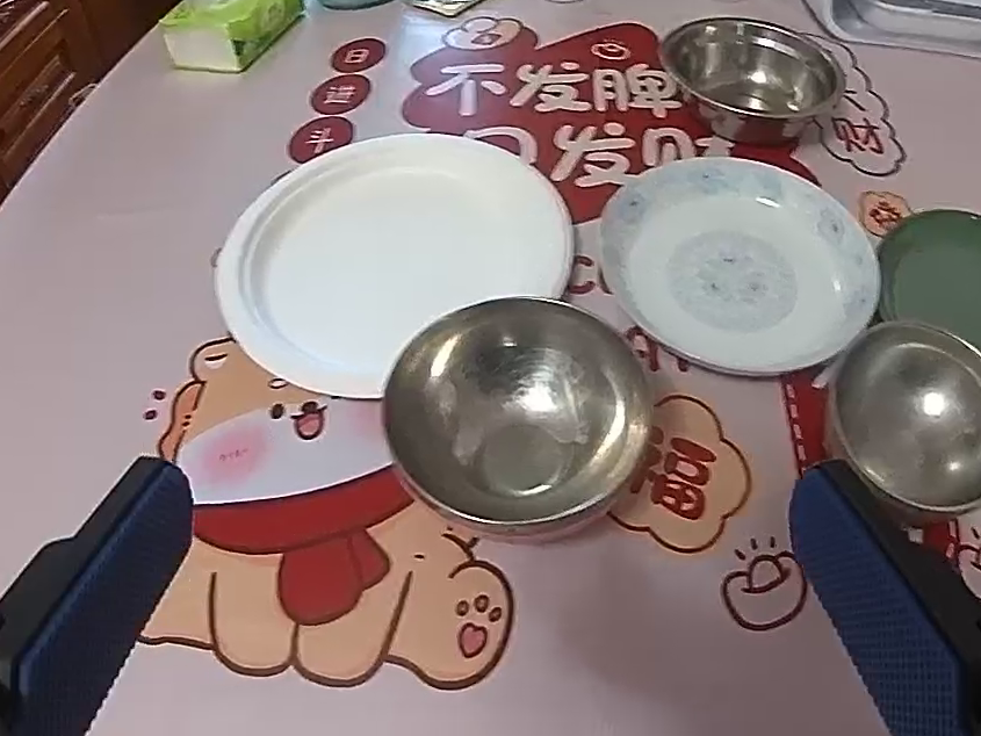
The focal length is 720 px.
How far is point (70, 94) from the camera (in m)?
1.535
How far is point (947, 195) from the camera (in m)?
0.475
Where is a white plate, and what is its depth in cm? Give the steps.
Location: (381, 238)
Edge pixels: (237, 341), (535, 171)
Size in the image = sqrt((535 - 237)**2 + (341 - 171)**2) = 343 px
Physical size ~ 22.9 cm
Distance = focal length * physical size / size in the image = 720 * 22.9 / 343 = 48.1 cm
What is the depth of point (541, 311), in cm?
35.2
